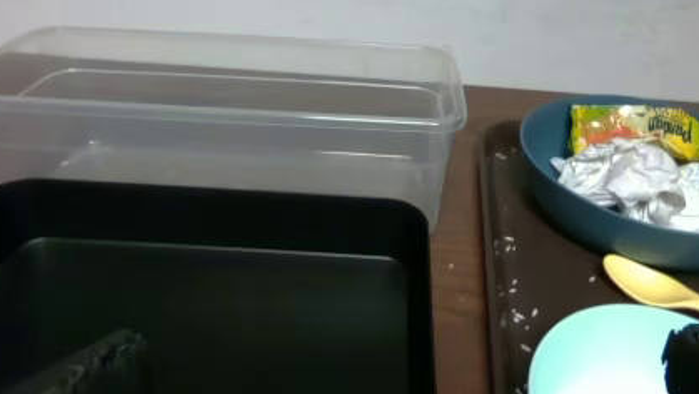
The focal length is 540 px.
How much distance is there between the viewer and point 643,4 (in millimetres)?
523

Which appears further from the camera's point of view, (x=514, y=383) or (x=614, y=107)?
(x=614, y=107)

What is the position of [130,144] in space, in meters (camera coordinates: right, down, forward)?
(-0.131, -0.032, 0.340)

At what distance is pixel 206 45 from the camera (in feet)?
1.393

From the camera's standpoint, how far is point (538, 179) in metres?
0.371

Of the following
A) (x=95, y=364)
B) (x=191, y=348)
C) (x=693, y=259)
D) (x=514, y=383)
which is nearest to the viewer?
(x=95, y=364)

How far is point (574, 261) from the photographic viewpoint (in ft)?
1.155

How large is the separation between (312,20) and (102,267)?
0.346 m

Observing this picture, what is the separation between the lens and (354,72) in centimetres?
41.9

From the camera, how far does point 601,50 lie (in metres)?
0.557

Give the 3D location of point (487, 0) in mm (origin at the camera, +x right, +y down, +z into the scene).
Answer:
(145, -205, 544)

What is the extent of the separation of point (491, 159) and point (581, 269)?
0.468 feet

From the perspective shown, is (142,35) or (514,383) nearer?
(514,383)

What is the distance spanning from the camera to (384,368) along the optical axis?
28.8 centimetres

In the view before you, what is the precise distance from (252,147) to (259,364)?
126mm

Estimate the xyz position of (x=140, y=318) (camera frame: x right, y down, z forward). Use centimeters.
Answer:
(-11.4, 6.6, 31.7)

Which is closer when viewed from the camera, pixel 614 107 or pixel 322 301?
pixel 322 301

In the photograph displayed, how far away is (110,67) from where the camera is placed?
1.450 feet

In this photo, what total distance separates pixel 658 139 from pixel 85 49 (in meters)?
0.463

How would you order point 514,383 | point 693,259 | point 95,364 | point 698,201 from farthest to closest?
point 698,201 > point 693,259 > point 514,383 > point 95,364

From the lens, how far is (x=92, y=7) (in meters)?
0.608

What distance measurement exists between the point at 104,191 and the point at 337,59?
186 millimetres

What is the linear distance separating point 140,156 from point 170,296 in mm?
87
